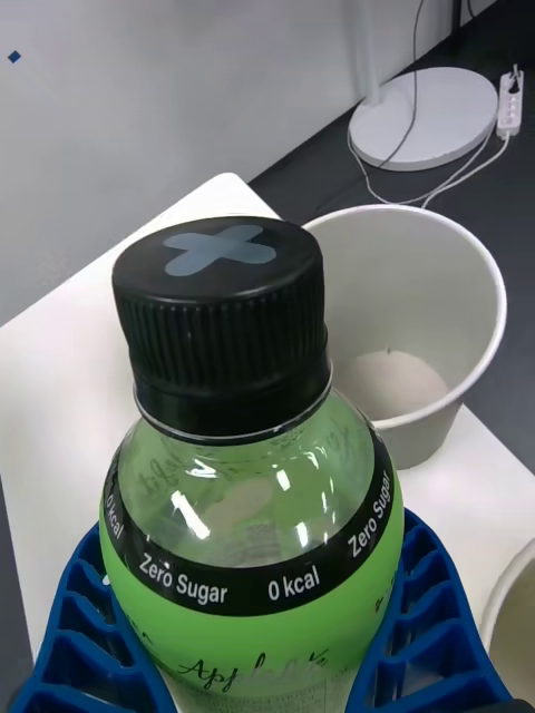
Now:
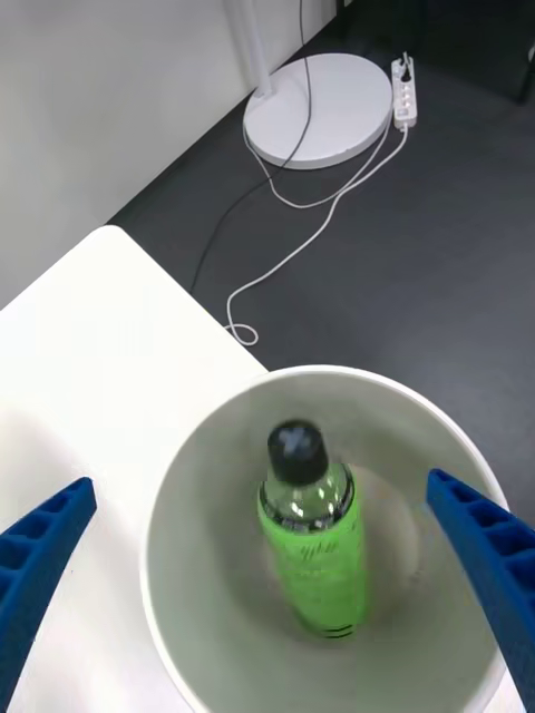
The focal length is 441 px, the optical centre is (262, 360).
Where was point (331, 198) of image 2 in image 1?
[423, 198]
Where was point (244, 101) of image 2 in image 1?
[352, 110]
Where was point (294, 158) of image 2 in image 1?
[392, 160]
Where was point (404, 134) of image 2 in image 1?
[504, 142]
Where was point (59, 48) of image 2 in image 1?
[200, 51]
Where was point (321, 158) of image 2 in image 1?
[418, 161]
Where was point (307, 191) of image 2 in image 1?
[400, 190]
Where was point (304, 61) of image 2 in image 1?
[414, 74]
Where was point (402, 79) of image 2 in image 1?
[510, 91]
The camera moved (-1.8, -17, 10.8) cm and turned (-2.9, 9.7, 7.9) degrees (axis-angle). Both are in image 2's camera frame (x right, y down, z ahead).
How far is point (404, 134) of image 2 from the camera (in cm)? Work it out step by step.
Match in image 1: (504, 142)
Lens distortion: small
Without the rotation = (504, 142) rotated by (2.9, -9.7, -7.9) degrees = (388, 104)
Disparity in y = 104 - 134 = -30 px
Pixels from centre = 104 - 360 = -256 px
Depth = (focal length × move down - pixels from centre × move ahead) / disparity = (441 × (-17) - (-256) × 10.8) / (-30) = (-7497 - (-2764.8)) / (-30) = -4732.2 / (-30) = 157.7 cm
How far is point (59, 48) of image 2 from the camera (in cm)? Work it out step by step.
Match in image 1: (200, 51)
Lens distortion: too large to triangulate
Depth ≈ 123.2 cm
